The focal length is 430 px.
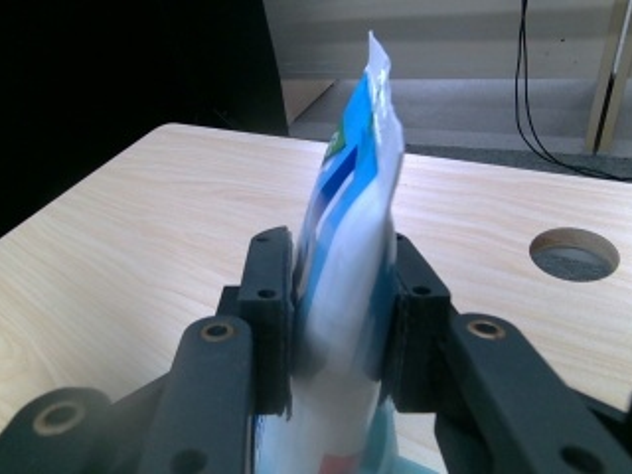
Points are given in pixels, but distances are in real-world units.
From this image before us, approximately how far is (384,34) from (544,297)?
135.7 cm

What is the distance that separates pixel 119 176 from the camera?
0.540 metres

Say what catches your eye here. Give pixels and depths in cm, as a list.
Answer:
- packet (354, 237): 7.6 cm

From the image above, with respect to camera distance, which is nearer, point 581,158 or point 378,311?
point 378,311

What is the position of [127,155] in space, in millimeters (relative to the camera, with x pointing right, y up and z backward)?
(-266, 116, -586)

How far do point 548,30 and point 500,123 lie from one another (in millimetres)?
426

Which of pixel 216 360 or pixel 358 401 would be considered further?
pixel 358 401

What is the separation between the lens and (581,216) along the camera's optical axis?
0.317m

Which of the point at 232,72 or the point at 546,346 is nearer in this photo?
the point at 546,346

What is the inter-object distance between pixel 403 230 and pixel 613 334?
150mm

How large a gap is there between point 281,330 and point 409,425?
0.607ft

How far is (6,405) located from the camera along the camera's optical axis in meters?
0.300

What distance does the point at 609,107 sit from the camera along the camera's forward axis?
127.8 centimetres

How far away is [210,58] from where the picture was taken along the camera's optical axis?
135.3cm

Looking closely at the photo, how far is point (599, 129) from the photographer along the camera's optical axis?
133.1 cm

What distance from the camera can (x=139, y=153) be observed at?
58.0 cm

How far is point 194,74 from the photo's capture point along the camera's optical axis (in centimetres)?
141.9

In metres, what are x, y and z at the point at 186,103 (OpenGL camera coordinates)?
(-0.443, 0.455, -1.434)
